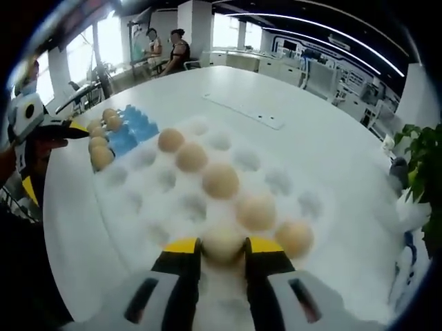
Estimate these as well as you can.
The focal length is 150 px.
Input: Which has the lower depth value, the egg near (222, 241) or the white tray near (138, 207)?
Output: The egg.
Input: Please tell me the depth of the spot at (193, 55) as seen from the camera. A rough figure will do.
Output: About 67 inches.
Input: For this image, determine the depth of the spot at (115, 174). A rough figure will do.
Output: About 7 inches.
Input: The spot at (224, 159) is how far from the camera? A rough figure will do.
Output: About 8 inches.
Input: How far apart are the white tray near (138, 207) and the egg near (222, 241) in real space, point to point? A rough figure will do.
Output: About 4 inches.
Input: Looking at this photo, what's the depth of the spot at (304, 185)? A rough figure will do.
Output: About 7 inches.
